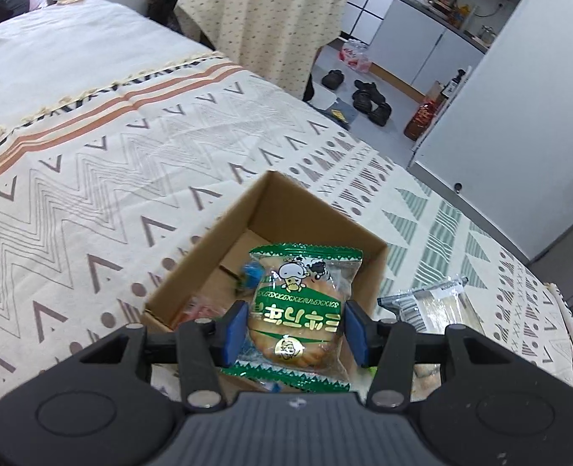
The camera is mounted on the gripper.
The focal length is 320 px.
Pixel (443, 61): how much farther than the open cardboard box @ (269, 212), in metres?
1.619 m
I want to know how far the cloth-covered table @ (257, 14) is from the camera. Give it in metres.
0.668 m
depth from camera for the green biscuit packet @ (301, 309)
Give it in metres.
0.134 m
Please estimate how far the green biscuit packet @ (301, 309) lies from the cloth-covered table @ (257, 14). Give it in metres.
0.809 m
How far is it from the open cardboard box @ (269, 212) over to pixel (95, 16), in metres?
0.913 m
